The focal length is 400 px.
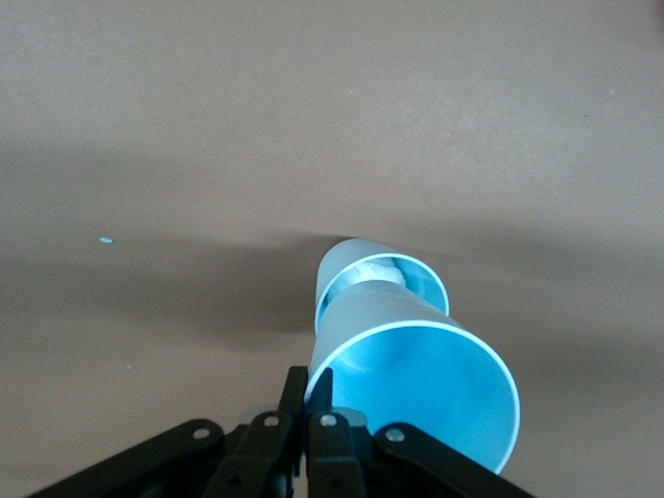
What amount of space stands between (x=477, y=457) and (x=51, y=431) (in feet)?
1.011

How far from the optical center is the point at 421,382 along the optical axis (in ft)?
0.664

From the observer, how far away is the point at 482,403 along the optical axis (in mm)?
163

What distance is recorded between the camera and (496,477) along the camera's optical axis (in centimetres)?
9.4

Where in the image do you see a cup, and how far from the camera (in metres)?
(416, 389), 0.202 metres

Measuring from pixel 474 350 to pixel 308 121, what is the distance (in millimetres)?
178

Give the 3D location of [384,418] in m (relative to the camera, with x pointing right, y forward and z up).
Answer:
(0.024, 0.197, -0.081)

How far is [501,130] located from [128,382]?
0.329 metres

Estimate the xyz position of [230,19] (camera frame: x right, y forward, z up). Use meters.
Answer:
(-0.064, 0.245, 0.144)

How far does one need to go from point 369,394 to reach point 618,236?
0.829 feet

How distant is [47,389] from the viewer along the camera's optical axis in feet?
0.949

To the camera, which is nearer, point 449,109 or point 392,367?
point 392,367

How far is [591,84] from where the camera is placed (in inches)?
11.26

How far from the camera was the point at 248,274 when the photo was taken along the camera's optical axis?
28.8 centimetres

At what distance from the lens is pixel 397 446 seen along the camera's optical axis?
105 mm

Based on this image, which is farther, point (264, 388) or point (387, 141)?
point (264, 388)

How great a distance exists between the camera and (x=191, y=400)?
307mm

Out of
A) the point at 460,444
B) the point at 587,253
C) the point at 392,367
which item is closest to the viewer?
the point at 460,444
